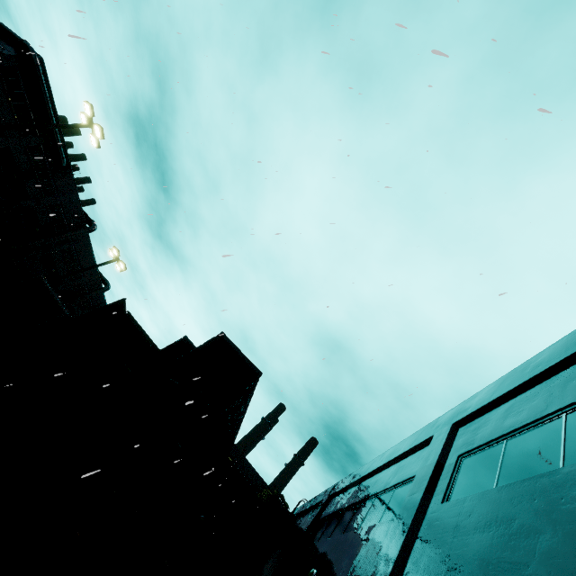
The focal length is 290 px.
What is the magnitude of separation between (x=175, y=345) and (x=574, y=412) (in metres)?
15.0

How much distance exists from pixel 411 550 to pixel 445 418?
4414 millimetres

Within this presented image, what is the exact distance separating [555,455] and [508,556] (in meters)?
1.95

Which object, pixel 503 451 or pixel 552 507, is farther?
pixel 503 451

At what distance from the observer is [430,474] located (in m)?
7.69

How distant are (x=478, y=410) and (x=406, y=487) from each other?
11.7 feet

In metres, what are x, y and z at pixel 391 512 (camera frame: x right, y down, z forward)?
(3.21, 6.99, 8.97)

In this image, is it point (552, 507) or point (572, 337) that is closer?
point (552, 507)

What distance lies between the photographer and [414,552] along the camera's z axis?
625 cm

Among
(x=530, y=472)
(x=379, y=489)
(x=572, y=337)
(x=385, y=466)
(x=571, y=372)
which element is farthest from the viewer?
(x=385, y=466)

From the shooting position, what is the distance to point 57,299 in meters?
11.6

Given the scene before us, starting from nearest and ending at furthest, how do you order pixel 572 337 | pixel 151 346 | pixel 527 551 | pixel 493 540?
pixel 527 551 < pixel 493 540 < pixel 572 337 < pixel 151 346

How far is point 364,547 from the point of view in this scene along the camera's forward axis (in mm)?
8461

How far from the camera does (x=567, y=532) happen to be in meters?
3.78

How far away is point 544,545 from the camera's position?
3.92 m

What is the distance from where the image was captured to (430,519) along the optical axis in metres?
6.62

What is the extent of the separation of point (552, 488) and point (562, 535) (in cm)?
82

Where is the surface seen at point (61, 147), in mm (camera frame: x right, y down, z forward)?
(-28515, -17744, 36281)

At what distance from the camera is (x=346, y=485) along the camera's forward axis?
14.6 metres

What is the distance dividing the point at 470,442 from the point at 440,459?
96cm

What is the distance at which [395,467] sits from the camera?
36.6 ft

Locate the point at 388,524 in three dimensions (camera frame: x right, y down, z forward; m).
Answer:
(2.87, 6.75, 8.23)

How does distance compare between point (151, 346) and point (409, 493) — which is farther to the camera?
point (151, 346)
